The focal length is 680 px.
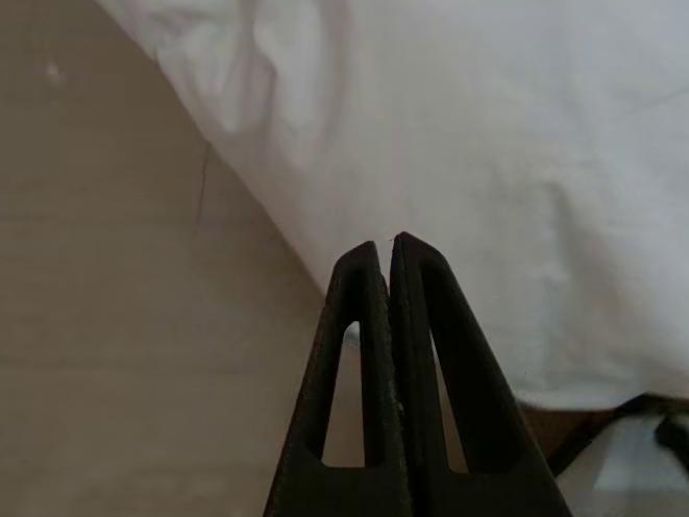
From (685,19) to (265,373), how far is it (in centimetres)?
63.1

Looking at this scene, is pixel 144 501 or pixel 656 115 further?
pixel 144 501

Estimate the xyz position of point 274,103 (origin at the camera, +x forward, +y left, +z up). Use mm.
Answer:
(355, 36, 80)

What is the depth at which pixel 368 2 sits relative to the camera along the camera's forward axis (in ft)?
1.033

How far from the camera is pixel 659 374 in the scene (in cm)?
35.3

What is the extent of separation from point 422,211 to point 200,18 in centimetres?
16.3

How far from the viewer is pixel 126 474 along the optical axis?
811 mm

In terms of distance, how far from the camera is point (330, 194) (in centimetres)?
35.7

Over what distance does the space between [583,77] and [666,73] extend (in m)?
0.039

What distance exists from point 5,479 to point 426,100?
0.758 metres

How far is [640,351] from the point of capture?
13.78 inches

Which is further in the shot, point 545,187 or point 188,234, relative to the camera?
point 188,234

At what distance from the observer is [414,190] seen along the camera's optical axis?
336 millimetres

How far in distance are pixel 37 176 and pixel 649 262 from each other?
2.756 ft

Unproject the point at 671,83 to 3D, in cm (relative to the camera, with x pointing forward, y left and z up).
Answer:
(31.2, -14.8, 7.8)

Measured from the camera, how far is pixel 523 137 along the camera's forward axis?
0.312 m

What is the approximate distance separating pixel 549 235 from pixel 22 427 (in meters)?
0.733

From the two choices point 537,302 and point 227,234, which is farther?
point 227,234

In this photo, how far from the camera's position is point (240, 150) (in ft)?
1.290

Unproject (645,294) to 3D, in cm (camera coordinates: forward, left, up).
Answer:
(33.3, -14.7, -1.8)

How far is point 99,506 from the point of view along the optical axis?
80.6 cm
